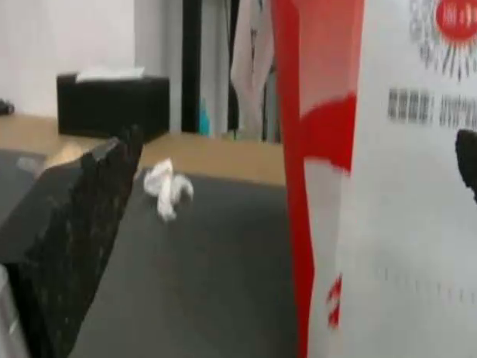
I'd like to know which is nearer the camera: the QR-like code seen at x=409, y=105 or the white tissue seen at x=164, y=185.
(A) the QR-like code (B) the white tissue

A

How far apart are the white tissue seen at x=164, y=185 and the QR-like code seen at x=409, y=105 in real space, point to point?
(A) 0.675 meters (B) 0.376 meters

B

